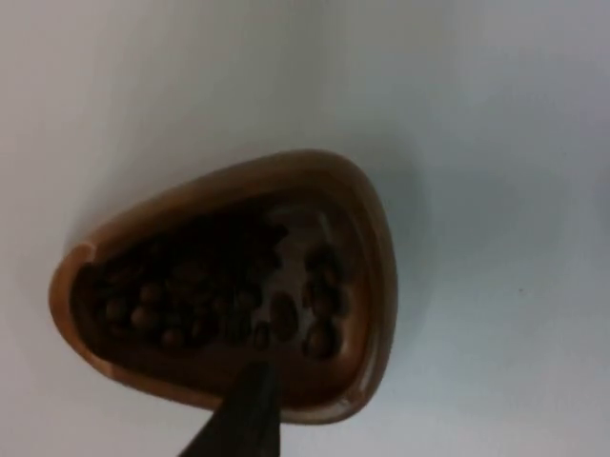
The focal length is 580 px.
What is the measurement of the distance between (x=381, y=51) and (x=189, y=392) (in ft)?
0.371

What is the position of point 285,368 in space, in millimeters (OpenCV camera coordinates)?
(-6, 38, 176)

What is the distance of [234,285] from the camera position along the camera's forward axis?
0.176 m

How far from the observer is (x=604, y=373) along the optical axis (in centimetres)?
18.5

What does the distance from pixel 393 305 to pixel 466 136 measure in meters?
0.055

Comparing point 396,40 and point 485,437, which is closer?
point 396,40

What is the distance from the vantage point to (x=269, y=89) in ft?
0.559

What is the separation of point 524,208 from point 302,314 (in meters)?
0.074

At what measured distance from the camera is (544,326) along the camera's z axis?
0.598 ft

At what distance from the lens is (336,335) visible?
173mm

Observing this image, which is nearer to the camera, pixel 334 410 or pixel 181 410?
pixel 334 410

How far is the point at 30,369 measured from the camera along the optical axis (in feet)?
0.607

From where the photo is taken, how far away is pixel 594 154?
6.83 inches

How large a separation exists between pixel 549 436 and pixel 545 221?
70 mm

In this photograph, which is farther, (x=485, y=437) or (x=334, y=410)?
(x=485, y=437)

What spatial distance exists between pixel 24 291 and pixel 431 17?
14.7cm

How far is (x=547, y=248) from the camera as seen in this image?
17.8 centimetres

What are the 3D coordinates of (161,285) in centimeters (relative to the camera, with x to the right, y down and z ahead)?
(-4.2, 1.2, 17.0)

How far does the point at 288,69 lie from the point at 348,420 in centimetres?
11.1

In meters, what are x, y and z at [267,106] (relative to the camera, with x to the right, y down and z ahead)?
(-0.011, -0.041, 0.171)

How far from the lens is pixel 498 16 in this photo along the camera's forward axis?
0.548ft
